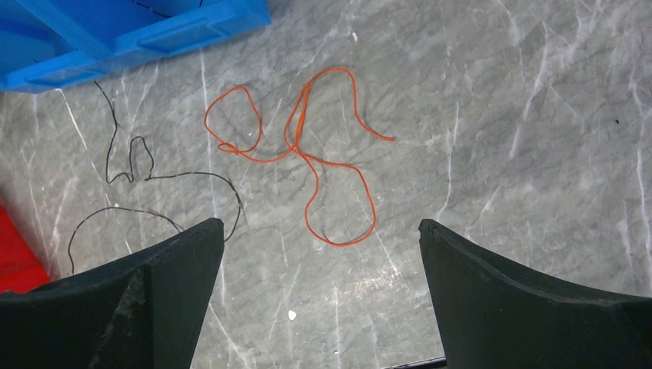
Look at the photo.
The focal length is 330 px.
The distance separating the smooth blue plastic bin @ x=71, y=40 from the fingertips is 28.4 cm.
